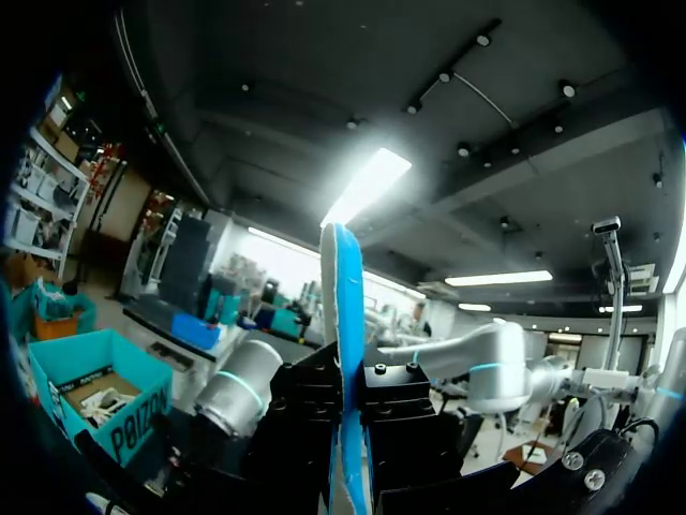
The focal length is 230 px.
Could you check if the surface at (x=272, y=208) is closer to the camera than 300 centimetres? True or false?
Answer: False.
